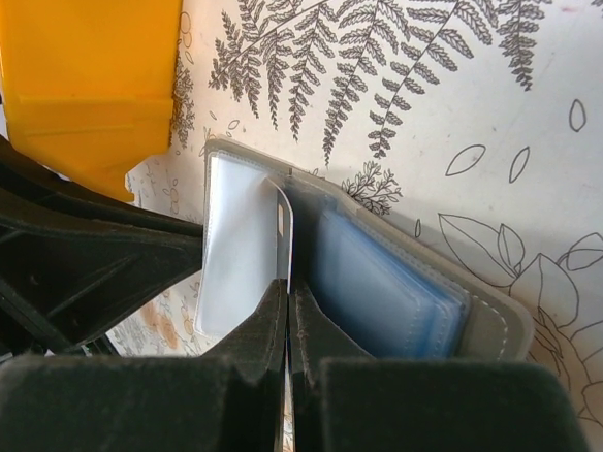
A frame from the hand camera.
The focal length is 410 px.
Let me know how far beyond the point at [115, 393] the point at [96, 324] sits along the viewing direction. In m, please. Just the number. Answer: 0.162
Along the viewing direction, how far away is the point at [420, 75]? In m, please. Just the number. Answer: 0.111
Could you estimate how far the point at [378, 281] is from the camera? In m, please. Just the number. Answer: 0.114
